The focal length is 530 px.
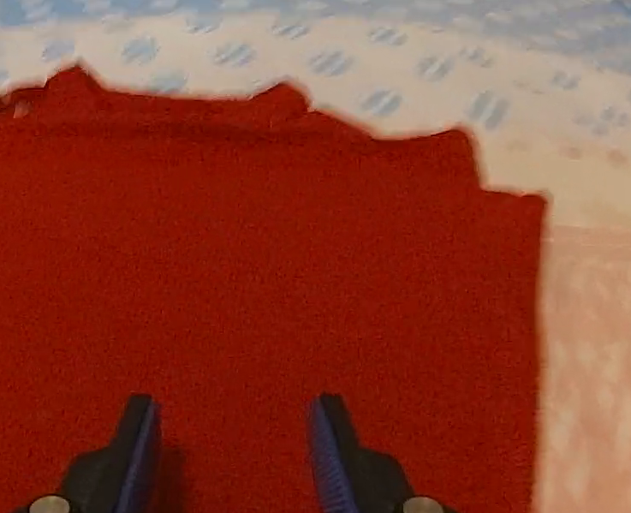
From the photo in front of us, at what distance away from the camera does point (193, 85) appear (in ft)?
1.093

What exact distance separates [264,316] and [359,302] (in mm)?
35

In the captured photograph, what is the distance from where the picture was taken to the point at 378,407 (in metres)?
0.162

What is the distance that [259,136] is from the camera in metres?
0.273

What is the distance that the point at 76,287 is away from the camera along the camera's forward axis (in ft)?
0.630

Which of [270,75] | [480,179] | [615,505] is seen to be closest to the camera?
[615,505]

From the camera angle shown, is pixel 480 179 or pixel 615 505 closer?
pixel 615 505

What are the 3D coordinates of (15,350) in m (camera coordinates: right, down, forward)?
(-0.108, 0.034, 0.167)

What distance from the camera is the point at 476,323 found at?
0.617 ft

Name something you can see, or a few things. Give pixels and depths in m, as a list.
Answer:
- small sweater (139, 283): 0.197 m

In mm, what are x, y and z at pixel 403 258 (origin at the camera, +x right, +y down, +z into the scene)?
(36, 1, 214)

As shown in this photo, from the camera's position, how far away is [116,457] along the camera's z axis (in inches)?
3.51

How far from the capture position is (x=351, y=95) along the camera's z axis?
325 mm

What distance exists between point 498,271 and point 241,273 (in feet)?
0.344

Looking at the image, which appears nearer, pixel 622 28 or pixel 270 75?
pixel 270 75

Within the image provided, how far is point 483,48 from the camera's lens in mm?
388

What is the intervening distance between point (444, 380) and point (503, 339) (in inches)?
1.23

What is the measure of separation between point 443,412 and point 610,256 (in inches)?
5.35
